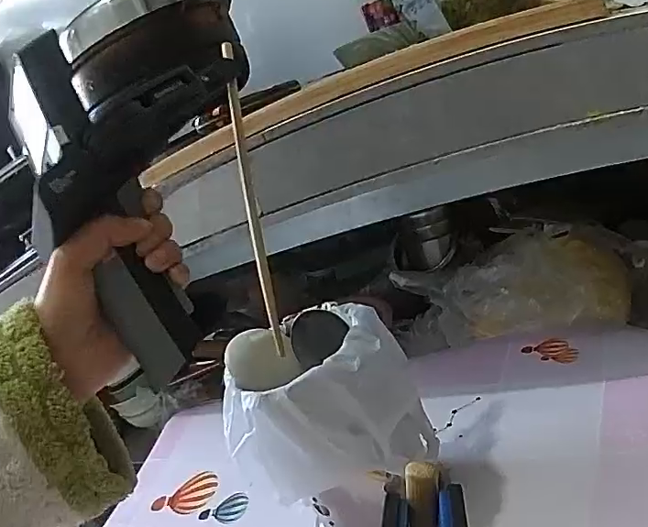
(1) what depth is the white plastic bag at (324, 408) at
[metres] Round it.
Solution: 0.34 metres.
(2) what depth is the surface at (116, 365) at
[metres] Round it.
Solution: 0.31 metres.
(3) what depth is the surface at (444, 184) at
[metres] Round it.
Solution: 0.46 metres.
